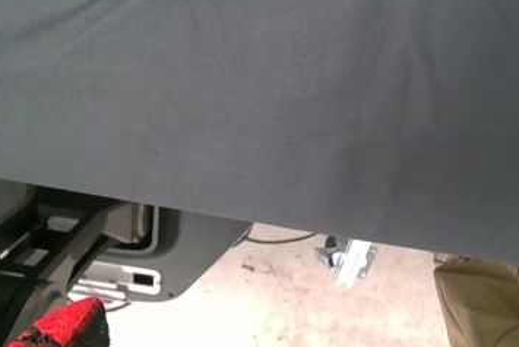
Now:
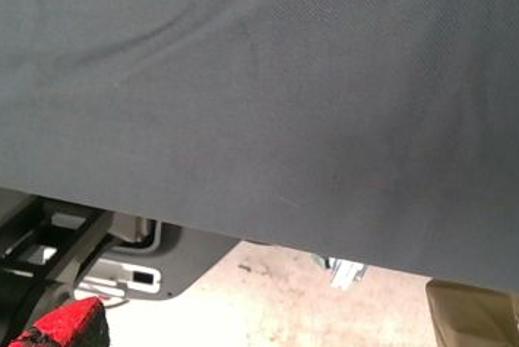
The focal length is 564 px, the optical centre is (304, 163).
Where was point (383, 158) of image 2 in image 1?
[335, 121]
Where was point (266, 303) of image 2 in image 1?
[272, 303]
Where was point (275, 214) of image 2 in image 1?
[232, 185]
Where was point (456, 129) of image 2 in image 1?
[406, 87]
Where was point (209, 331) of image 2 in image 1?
[216, 333]
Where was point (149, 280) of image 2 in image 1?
[149, 281]
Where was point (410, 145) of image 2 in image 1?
[360, 106]
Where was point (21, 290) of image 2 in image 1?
[9, 290]
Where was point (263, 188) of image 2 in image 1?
[217, 158]
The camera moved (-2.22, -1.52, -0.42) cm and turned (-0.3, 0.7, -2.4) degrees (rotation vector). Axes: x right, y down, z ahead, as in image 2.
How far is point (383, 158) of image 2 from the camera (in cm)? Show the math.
Match in image 1: (335, 121)
Lens distortion: small
Corrected for the turn = (335, 121) rotated by (0.3, -0.7, 2.4) degrees = (330, 119)
Shift in x = 330 − 383 = -53 px
Pixels from centre = 330 − 304 = 26 px
Depth = (focal length × move right − pixels from centre × move ahead) ÷ shift = (564 × (-2.22) − 26 × (-0.42)) ÷ (-53) = (-1252.08 − (-10.92)) ÷ (-53) = -1241.16 ÷ (-53) = 23.4 cm
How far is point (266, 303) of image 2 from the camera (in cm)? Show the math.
Match in image 1: (272, 303)
Lens distortion: small
Corrected for the turn = (272, 303) rotated by (0.3, -0.7, 2.4) degrees = (259, 298)
Shift in x = 259 − 266 = -7 px, too small to triangulate
Depth ≈ 161.1 cm
